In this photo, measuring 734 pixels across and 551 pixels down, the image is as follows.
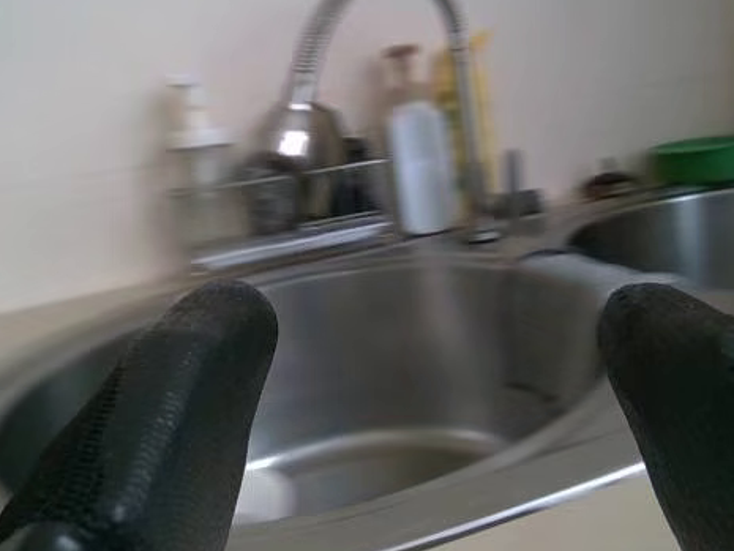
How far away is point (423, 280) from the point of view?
0.561m

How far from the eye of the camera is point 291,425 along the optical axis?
566mm

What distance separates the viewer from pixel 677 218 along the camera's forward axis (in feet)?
2.212

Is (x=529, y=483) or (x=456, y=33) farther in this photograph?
(x=456, y=33)

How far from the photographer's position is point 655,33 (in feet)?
2.533

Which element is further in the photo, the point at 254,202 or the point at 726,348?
the point at 254,202

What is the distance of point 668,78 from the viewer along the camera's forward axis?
784mm

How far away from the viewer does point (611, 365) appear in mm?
99

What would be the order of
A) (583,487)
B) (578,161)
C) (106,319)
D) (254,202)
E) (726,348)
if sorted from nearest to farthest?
(726,348)
(583,487)
(106,319)
(254,202)
(578,161)

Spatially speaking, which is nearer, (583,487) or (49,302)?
(583,487)

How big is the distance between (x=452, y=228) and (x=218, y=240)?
0.225 meters

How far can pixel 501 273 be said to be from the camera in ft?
1.681

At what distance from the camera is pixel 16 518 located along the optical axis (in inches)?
2.40

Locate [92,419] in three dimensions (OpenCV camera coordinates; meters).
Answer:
(-0.027, 0.014, 0.066)

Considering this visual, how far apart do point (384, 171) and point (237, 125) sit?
0.149 metres

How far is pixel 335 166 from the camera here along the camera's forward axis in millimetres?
587

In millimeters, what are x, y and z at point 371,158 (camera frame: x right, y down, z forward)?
(4, -115, 625)

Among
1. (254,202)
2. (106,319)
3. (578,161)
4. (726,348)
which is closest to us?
(726,348)

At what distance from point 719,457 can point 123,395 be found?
0.212 feet

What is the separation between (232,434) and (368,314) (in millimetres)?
487

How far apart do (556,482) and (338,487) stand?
1.150 ft

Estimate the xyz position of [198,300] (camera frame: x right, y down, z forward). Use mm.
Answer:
(-23, 3, 89)

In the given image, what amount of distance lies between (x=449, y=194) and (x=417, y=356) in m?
0.166
